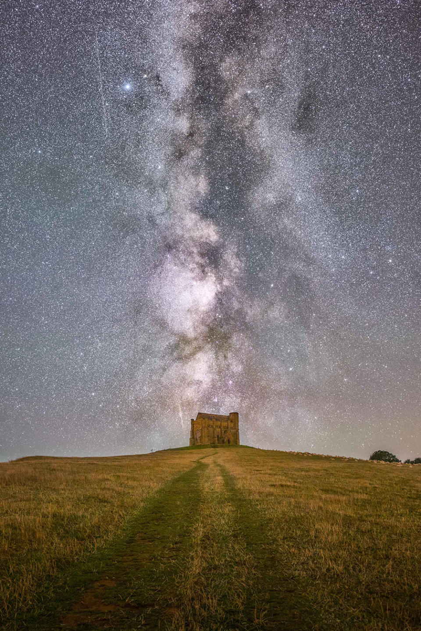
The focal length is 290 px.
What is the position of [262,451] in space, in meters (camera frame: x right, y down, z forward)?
(10.47, 27.53, 59.03)

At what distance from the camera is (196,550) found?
6969 mm

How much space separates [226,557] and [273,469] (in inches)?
900

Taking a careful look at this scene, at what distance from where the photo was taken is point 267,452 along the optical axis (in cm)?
5694

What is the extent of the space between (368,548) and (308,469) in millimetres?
21890

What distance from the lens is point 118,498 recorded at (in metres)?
12.7

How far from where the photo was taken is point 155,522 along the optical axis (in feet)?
30.8

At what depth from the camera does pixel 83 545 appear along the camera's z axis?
24.3 feet

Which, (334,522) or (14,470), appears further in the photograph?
(14,470)

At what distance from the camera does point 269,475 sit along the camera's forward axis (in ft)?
72.0

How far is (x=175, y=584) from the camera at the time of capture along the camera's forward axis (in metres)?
5.40

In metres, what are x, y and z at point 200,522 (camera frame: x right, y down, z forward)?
(-0.33, 6.56, 9.27)

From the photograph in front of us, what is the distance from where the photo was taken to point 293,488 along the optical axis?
16219mm

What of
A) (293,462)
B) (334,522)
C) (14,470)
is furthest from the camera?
(293,462)

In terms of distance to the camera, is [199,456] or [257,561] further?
[199,456]

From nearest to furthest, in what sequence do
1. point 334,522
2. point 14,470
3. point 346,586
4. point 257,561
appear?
point 346,586 → point 257,561 → point 334,522 → point 14,470

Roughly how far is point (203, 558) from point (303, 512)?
232 inches

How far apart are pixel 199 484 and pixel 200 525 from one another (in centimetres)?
896

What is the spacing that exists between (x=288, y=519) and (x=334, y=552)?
10.1 feet

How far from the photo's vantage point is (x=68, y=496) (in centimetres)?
1298

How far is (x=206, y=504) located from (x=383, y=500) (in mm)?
8742

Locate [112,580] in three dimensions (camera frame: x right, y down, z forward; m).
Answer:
(-1.90, 5.11, 5.65)

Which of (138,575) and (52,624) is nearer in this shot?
(52,624)
